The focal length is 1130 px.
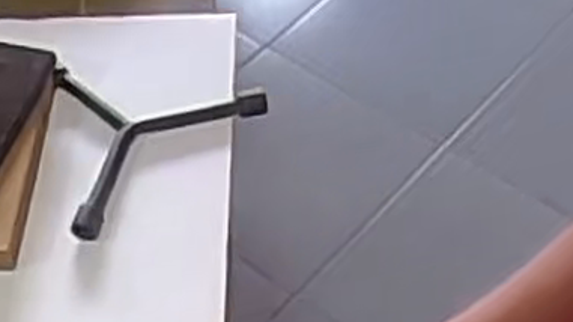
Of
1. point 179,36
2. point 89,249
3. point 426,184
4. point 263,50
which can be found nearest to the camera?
point 89,249

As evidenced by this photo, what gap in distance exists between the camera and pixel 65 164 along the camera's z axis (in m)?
0.75

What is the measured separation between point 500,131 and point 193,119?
4.045 feet

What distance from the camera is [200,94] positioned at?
0.84 meters

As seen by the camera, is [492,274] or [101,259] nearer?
[101,259]

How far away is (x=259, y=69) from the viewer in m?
2.11

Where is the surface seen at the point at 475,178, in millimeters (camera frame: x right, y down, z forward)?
(313, 28, 1875)

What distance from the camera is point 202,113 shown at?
29.65 inches

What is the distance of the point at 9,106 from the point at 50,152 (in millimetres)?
43

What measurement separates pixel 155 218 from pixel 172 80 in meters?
0.16

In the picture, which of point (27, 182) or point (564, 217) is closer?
point (27, 182)

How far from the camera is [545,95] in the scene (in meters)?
1.96

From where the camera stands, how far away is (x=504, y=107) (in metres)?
1.91

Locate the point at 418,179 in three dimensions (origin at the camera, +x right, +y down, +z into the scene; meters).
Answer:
(0.213, 0.030, 1.829)

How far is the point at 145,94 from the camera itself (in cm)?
83.7

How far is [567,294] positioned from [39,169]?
1.253 feet

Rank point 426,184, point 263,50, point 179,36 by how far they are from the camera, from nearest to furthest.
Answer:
point 179,36
point 426,184
point 263,50

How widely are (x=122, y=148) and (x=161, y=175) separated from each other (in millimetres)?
31

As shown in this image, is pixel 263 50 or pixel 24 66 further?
pixel 263 50

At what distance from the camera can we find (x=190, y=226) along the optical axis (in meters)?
0.71

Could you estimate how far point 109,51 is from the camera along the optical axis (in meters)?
0.82

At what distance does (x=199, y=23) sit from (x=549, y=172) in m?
1.20

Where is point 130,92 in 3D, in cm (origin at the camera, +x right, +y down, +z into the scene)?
(-11.6, -5.1, 83.2)
